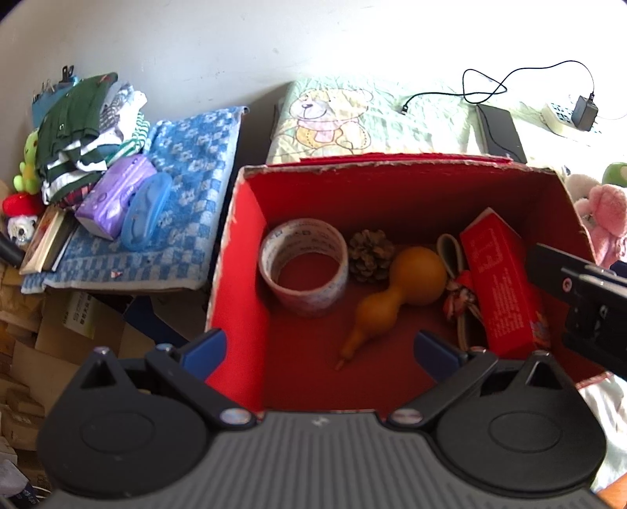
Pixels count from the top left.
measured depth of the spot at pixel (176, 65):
49.8 cm
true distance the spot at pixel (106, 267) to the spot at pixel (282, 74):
52.7 cm
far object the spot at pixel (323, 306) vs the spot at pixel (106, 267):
The spot at pixel (106, 267)
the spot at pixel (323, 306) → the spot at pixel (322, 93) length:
43.7 cm
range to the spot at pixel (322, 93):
50.3 cm
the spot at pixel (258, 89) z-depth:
58.1 cm
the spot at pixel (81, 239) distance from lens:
42.4 cm
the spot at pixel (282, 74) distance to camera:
54.9 cm
